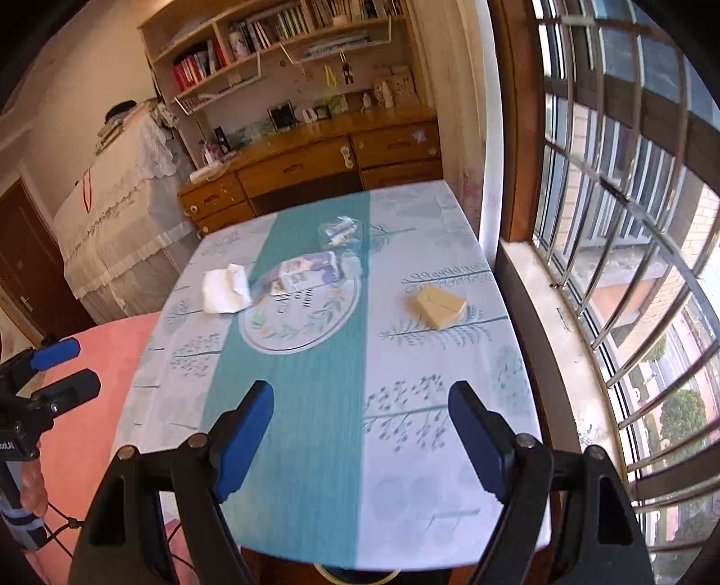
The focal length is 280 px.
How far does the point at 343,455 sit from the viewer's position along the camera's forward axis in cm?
25.4

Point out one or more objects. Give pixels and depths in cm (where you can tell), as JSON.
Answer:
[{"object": "covered cabinet", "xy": [122, 225]}, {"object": "crumpled white paper", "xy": [224, 288], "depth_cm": 40.6}, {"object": "purple-and-white carton", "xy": [306, 272], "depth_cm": 40.2}, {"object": "barred window", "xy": [630, 225]}, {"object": "tan block", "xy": [440, 306], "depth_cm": 31.6}]

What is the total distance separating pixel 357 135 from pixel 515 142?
550 mm

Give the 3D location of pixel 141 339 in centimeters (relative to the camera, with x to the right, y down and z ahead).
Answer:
(-70.5, 9.3, 67.3)

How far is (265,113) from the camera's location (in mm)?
1134

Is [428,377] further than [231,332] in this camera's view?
No

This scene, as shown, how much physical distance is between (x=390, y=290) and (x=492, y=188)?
560 millimetres

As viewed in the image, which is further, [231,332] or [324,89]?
[324,89]

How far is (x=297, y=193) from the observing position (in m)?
1.045

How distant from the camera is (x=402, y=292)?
0.373 meters

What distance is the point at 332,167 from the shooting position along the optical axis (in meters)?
0.955

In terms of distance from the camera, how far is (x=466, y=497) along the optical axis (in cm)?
19.9

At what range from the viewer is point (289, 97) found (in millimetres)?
1083

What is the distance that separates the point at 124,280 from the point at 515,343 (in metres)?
1.848

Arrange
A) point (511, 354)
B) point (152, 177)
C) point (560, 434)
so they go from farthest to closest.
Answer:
point (152, 177) > point (560, 434) > point (511, 354)

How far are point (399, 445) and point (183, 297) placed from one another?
0.524m

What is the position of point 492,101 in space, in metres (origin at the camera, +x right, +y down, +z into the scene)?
(0.331, -0.522, 0.483)

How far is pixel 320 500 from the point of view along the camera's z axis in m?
0.226
